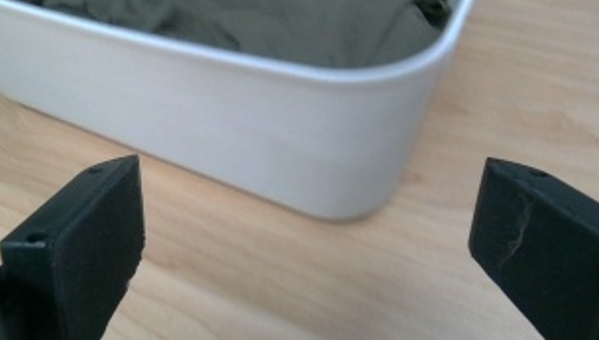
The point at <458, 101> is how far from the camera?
Around 25.7 centimeters

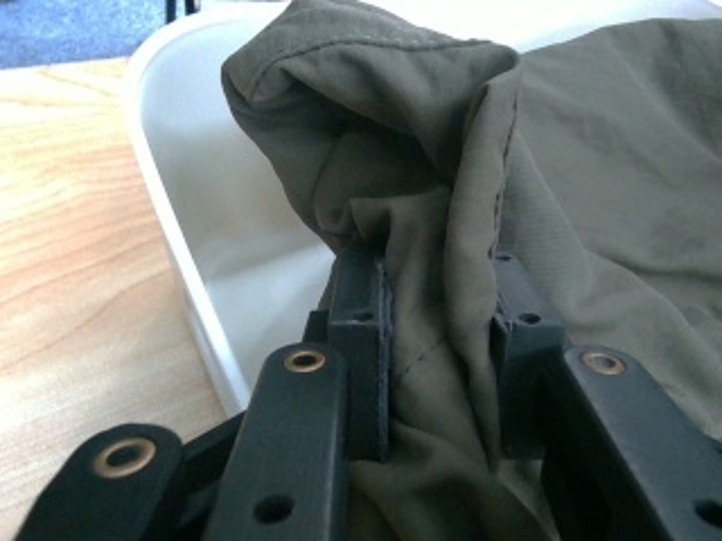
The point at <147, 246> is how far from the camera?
Around 19.6 centimeters

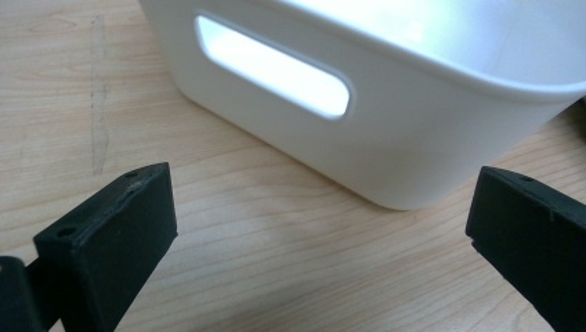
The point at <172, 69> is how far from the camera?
Around 17.1 centimeters

